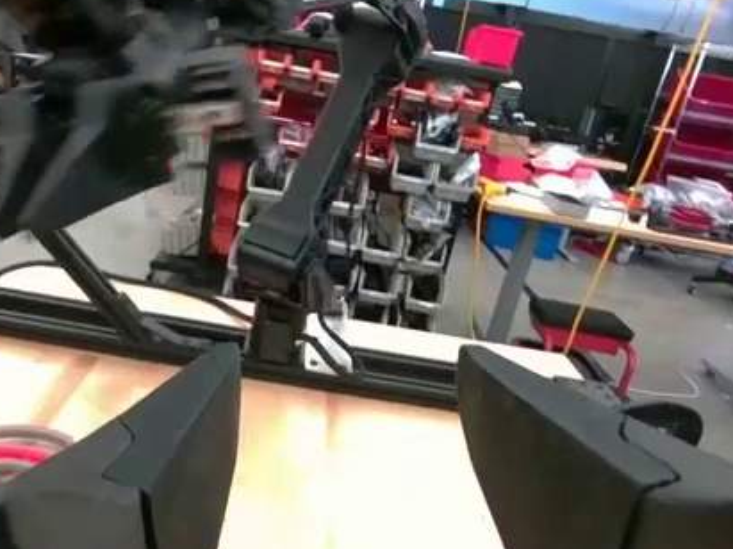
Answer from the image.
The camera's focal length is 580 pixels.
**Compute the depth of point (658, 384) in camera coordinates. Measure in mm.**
2742 mm

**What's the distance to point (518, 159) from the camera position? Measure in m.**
2.435 m

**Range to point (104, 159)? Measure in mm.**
264 mm

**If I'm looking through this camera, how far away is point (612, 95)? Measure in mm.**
4073 mm

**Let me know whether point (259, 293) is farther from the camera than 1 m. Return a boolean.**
False

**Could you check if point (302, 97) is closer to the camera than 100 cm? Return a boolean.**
False

